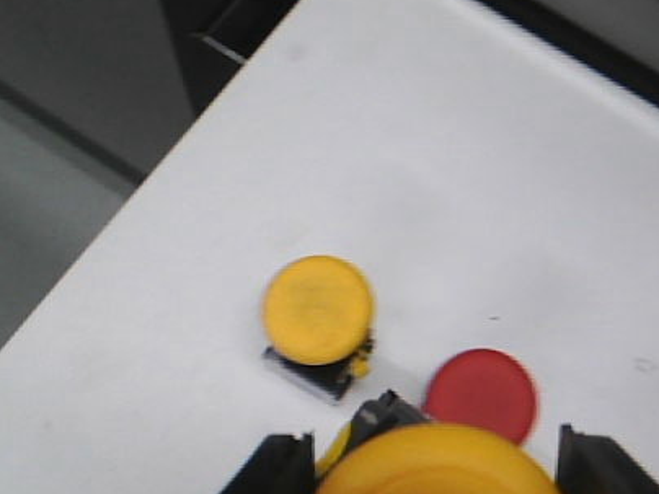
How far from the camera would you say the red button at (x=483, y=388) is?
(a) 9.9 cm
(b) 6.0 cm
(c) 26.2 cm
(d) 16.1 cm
(c) 26.2 cm
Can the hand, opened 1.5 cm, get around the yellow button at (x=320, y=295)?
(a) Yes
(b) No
(b) No
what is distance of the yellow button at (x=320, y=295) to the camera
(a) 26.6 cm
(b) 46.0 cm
(a) 26.6 cm
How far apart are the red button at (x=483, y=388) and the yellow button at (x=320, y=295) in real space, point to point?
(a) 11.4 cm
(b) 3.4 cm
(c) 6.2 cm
(c) 6.2 cm
